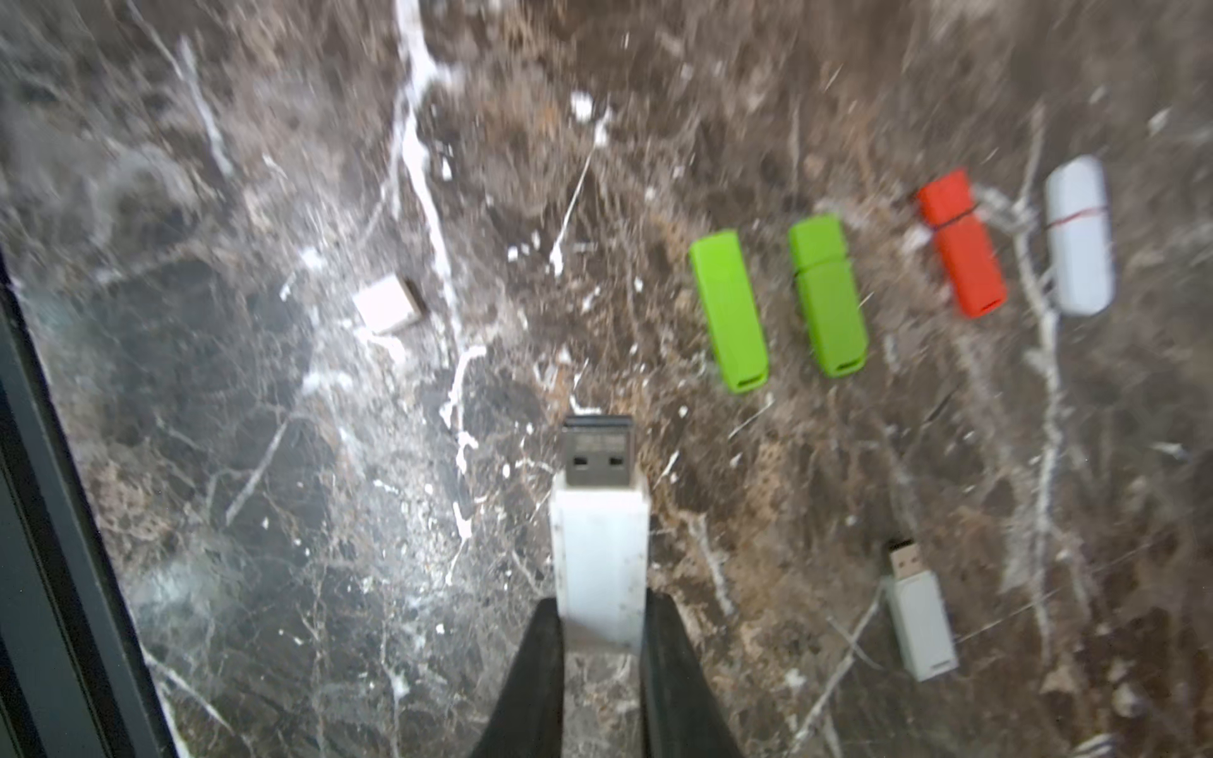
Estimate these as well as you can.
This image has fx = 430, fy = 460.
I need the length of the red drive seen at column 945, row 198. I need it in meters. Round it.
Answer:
0.05
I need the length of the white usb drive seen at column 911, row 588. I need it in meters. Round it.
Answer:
0.05
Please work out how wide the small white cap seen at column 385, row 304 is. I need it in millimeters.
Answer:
20
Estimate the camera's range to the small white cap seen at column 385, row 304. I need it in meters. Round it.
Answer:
0.16
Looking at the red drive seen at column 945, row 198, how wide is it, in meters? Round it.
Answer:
0.02
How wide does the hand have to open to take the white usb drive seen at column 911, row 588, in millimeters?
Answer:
21
